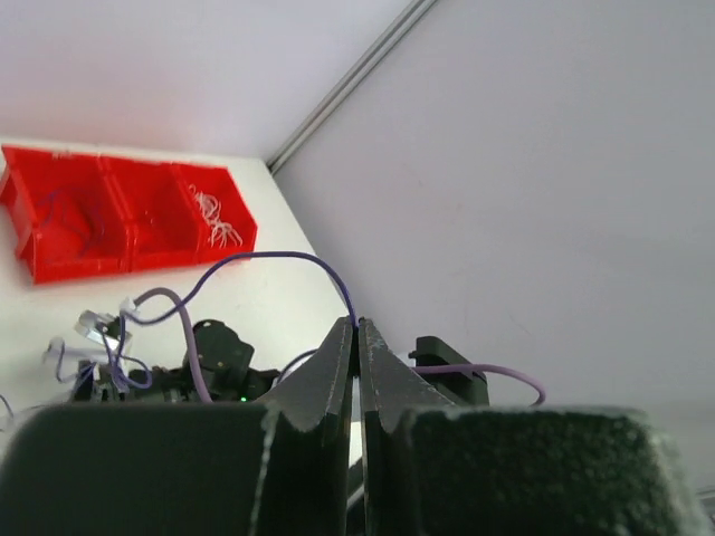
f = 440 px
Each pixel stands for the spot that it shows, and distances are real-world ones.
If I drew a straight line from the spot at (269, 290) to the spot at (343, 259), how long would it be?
Roughly 9.6 inches
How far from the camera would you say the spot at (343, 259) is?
Roughly 41.4 inches
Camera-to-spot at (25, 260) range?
Roughly 22.0 inches
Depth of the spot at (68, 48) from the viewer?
Roughly 22.6 inches
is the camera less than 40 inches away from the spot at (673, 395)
Yep
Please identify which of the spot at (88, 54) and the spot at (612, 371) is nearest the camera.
The spot at (88, 54)
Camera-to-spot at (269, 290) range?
Roughly 34.0 inches
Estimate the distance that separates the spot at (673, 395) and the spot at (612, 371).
Roughly 3.8 inches
